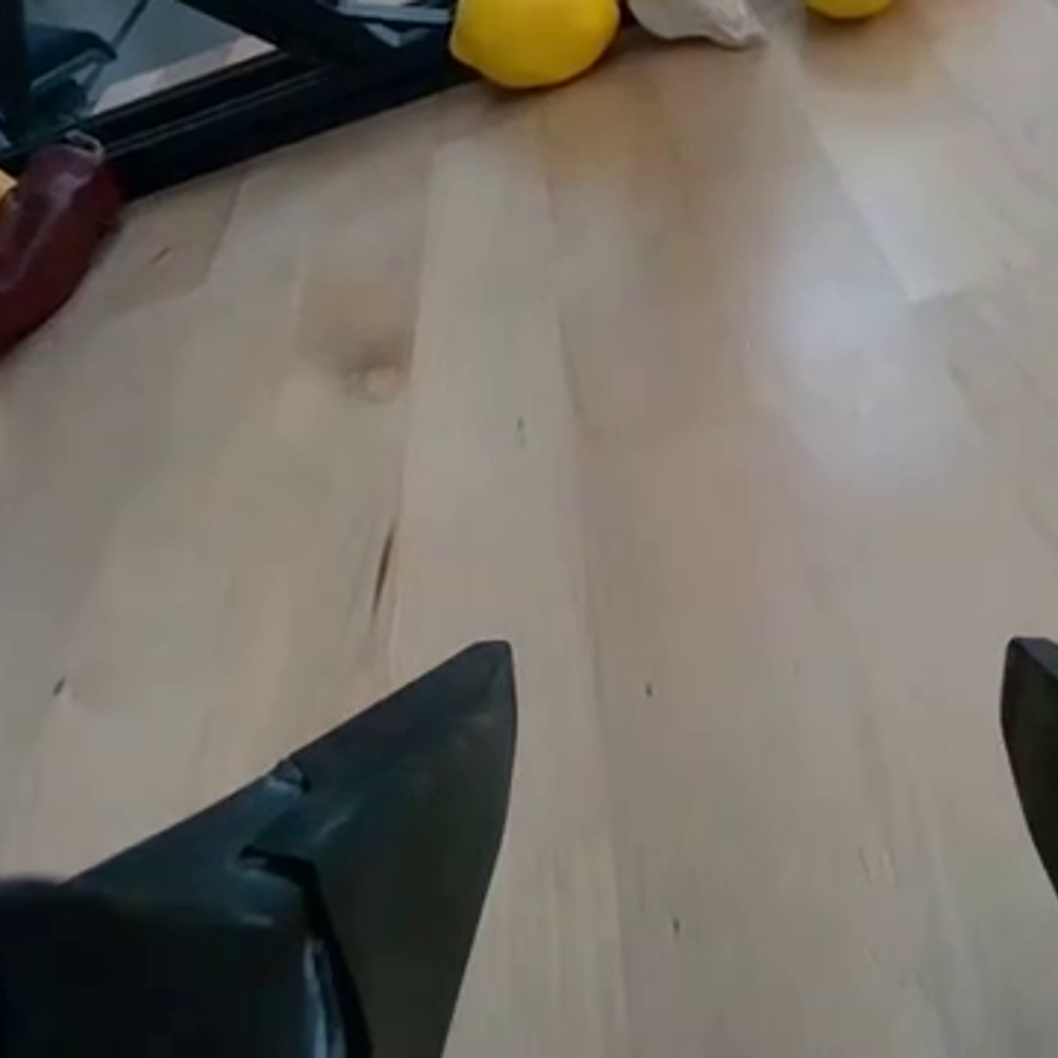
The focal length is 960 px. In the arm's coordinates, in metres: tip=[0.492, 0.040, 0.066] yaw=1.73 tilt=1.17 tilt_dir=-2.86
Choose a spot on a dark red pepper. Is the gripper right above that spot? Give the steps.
Dark red pepper: at (54, 221)
Spot straight below the gripper: (837, 915)
Error right in the image ≈ -0.268 m
Error up in the image ≈ 0.291 m
Image right, in the arm's axes = (cos(yaw), sin(yaw)) = (cos(1.73), sin(1.73)) = (-0.159, 0.987)
Image up, in the arm's axes = (-sin(yaw), cos(yaw)) = (-0.987, -0.159)
Move = error right * image right + error up * image up = -0.268 * (-0.159, 0.987) + 0.291 * (-0.987, -0.159) = (-0.245, -0.311) m
Goal = tip + move = (0.492, 0.040) + (-0.245, -0.311) = (0.247, -0.271) m
Length of the move = sqrt((-0.245)^2 + (-0.311)^2) = 0.396 m
Lined up (within 0.02 m)? 0.396 >= 0.02, so no
